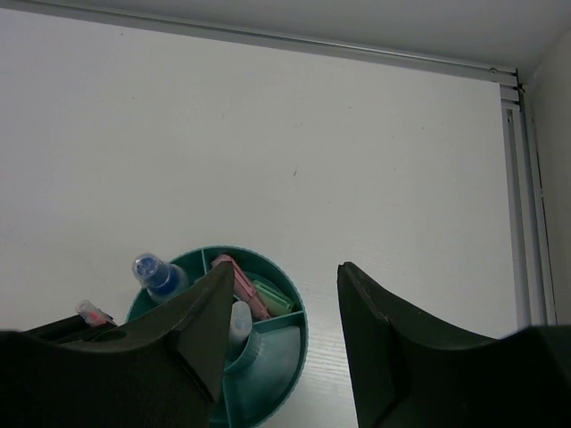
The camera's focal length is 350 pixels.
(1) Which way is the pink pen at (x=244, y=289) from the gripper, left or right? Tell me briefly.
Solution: Hmm, left.
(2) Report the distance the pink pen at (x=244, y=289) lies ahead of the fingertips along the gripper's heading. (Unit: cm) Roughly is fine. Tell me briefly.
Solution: I'd say 8 centimeters.
